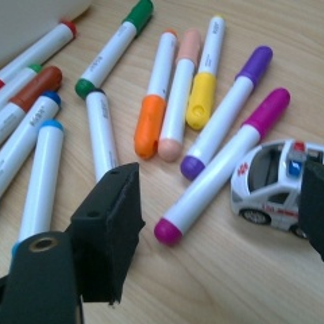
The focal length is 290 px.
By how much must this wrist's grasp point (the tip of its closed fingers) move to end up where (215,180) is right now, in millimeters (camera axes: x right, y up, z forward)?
(9, -4, 57)

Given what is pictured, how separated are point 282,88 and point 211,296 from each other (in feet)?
0.480

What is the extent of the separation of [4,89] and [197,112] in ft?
0.479

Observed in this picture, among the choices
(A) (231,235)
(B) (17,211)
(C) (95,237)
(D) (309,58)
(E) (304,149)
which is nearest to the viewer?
(C) (95,237)

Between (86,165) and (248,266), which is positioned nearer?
(248,266)

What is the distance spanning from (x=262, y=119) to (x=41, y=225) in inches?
5.74

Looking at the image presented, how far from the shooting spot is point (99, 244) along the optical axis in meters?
0.071

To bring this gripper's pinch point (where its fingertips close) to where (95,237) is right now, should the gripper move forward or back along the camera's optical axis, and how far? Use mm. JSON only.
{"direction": "back", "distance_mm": 40}

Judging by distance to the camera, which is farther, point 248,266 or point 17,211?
point 17,211

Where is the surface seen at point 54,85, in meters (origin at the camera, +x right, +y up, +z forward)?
(-0.082, 0.059, 0.239)

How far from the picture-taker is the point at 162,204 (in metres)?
0.177

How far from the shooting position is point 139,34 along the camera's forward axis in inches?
11.09

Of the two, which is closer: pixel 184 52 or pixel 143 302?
pixel 143 302

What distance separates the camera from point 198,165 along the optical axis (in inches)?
6.94

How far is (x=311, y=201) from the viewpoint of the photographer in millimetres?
88

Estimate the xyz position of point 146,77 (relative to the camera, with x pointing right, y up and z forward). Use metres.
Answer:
(-0.012, 0.070, 0.245)

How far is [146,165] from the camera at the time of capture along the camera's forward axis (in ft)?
0.639

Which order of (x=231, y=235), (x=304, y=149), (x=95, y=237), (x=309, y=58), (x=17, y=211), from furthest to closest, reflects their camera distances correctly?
1. (x=309, y=58)
2. (x=17, y=211)
3. (x=231, y=235)
4. (x=304, y=149)
5. (x=95, y=237)

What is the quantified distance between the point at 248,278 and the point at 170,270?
41mm

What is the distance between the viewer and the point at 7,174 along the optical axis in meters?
0.191

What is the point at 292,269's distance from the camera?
0.146m

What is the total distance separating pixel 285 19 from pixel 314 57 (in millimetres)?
62

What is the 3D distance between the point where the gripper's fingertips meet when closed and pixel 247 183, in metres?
0.047

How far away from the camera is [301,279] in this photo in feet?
0.468

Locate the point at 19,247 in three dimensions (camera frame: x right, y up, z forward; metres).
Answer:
(-0.031, -0.019, 0.069)

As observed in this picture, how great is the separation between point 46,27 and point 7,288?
0.864 ft

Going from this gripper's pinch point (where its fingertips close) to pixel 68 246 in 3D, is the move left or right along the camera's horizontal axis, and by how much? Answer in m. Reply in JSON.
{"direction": "left", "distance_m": 0.042}
